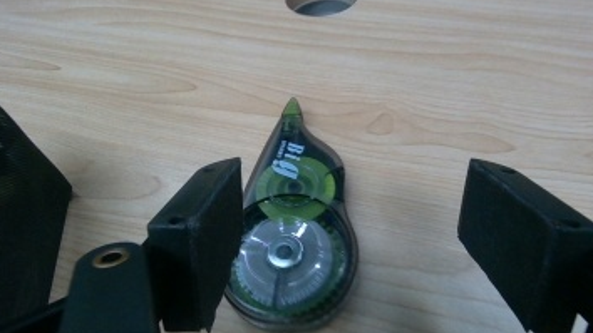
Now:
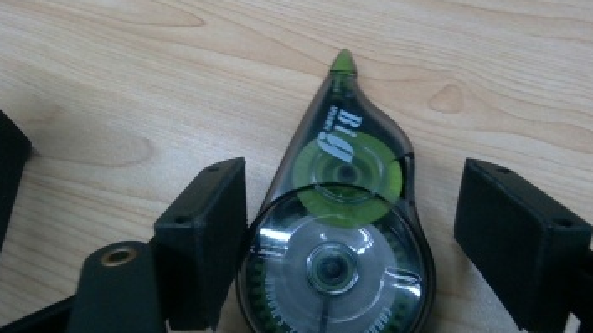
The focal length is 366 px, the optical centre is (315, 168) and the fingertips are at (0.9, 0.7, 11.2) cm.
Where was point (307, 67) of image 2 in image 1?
[274, 112]
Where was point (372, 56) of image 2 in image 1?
[324, 98]
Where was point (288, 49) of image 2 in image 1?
[260, 100]
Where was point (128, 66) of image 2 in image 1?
[140, 125]
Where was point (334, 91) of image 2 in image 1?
[284, 129]
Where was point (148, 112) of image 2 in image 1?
[156, 158]
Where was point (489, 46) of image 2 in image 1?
[414, 80]
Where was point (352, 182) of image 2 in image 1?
[298, 192]
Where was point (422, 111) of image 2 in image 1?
[362, 135]
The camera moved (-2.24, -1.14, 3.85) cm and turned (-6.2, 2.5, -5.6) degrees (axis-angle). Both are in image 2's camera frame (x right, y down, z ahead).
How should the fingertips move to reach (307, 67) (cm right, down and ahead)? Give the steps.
In image 1: (274, 112)
Lens distortion: small
Corrected for the turn = (274, 112) rotated by (6.2, -2.5, 5.6) degrees = (264, 66)
Disparity in x = 264 − 307 = -43 px
Pixels from centre = 264 − 315 = -51 px
Depth = (focal length × move right − pixels from centre × move ahead) ÷ disparity = (366 × (-2.24) − (-51) × 3.85) ÷ (-43) = (-819.84 − (-196.35)) ÷ (-43) = -623.49 ÷ (-43) = 14.5 cm
Right of the camera = (x − centre x) × depth ÷ focal length = (307 − 315) × 14.5 ÷ 366 = -0.3 cm
Down from the camera = (y − centre y) × depth ÷ focal length = (67 − 168) × 14.5 ÷ 366 = -4.0 cm
From the fingertips = (right, down, depth) − fingertips = (-0.3, -4.0, 14.5) − (0.9, 0.7, 11.2) = (-1.2, -4.7, 3.3) cm
Between the fingers? no
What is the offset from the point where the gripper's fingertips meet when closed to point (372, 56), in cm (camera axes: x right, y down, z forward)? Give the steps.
In image 1: (324, 98)
Lens distortion: small
Corrected for the turn = (324, 98) rotated by (6.2, -2.5, 5.6) degrees = (317, 56)
Disparity in x = 317 − 372 = -55 px
Pixels from centre = 317 − 315 = 2 px
Depth = (focal length × move right − pixels from centre × move ahead) ÷ disparity = (366 × (-2.24) − 2 × 3.85) ÷ (-55) = (-819.84 − 7.7) ÷ (-55) = -827.54 ÷ (-55) = 15.0 cm
Right of the camera = (x − centre x) × depth ÷ focal length = (372 − 315) × 15.0 ÷ 366 = 2.3 cm
Down from the camera = (y − centre y) × depth ÷ focal length = (56 − 168) × 15.0 ÷ 366 = -4.6 cm
From the fingertips = (right, down, depth) − fingertips = (2.3, -4.6, 15.0) − (0.9, 0.7, 11.2) = (1.4, -5.3, 3.8) cm
Between the fingers? no
